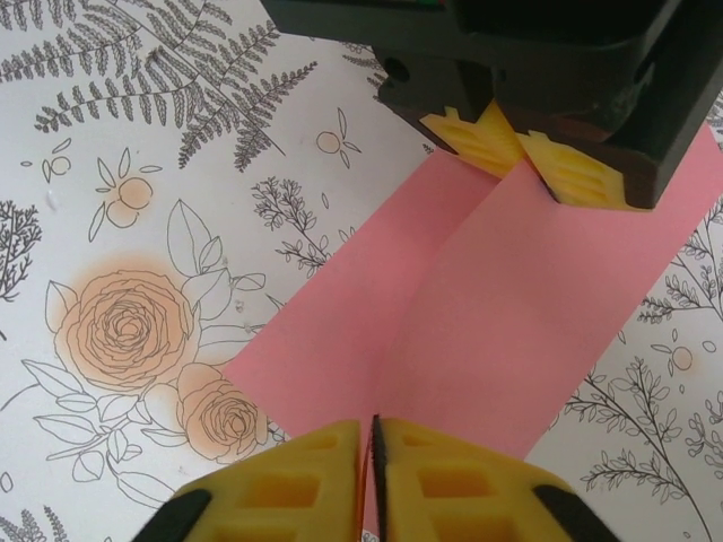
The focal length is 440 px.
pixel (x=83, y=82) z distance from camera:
14.5 centimeters
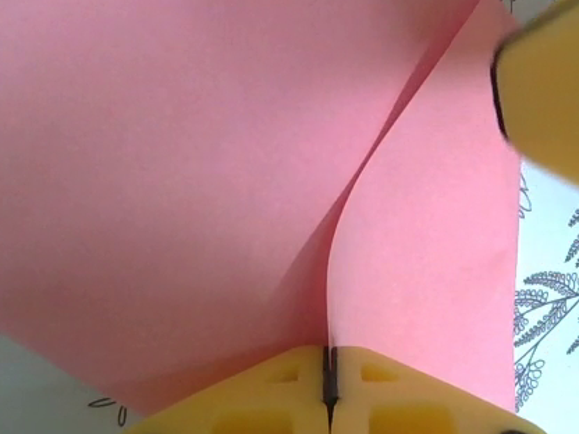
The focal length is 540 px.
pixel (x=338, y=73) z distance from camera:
8.6 centimeters
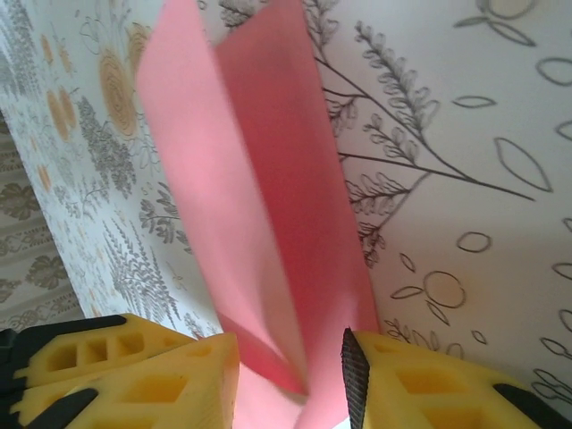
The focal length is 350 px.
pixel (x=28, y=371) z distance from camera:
12.4 centimeters
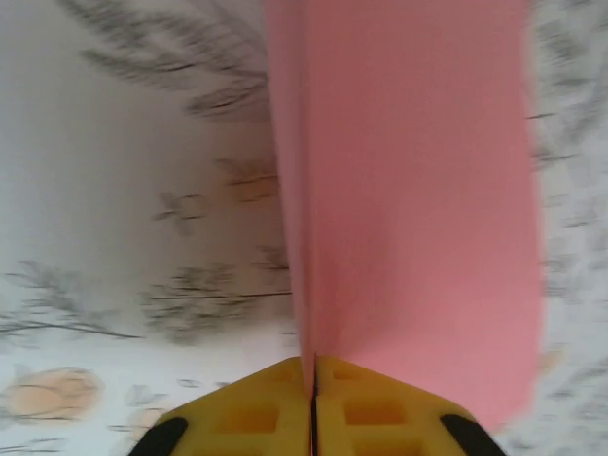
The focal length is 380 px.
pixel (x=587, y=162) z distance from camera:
12.5 centimeters
